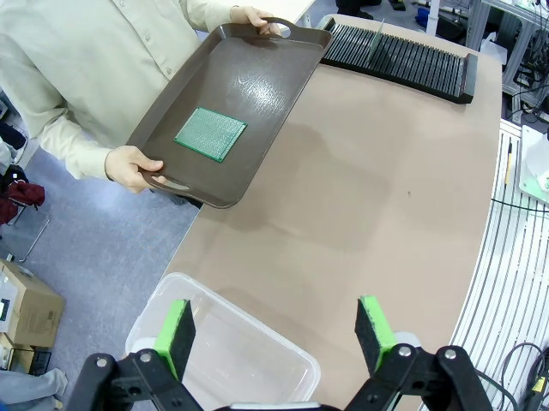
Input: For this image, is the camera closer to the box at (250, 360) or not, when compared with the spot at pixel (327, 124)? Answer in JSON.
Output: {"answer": true}
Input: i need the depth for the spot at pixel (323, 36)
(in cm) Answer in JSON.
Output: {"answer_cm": 52.5}
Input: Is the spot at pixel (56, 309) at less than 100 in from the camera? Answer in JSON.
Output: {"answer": true}
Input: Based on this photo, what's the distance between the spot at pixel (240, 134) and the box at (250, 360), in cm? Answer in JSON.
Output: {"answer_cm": 41.6}
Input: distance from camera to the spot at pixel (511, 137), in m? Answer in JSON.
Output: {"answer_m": 0.741}
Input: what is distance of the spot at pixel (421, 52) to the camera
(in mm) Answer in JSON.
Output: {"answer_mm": 725}
